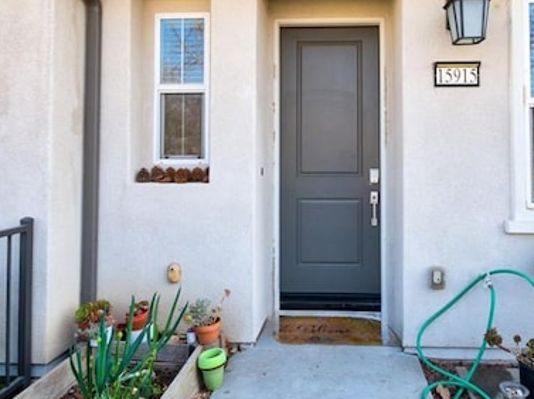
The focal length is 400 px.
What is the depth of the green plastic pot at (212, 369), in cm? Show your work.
Edges: (216, 346), (209, 391)
True span ~ 26.7 cm
Span in the image = sqrt((216 - 209)**2 + (391 - 346)**2) = 46 px
Distance from the camera = focal length * true span / span in the image = 400 * 26.7 / 46 = 232.2 cm
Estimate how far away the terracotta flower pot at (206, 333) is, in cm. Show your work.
Edges: (194, 332), (222, 325)
True span ~ 18.9 cm
Span in the image = sqrt((222 - 194)**2 + (332 - 325)**2) = 29 px
Distance from the camera = focal length * true span / span in the image = 400 * 18.9 / 29 = 260.7 cm
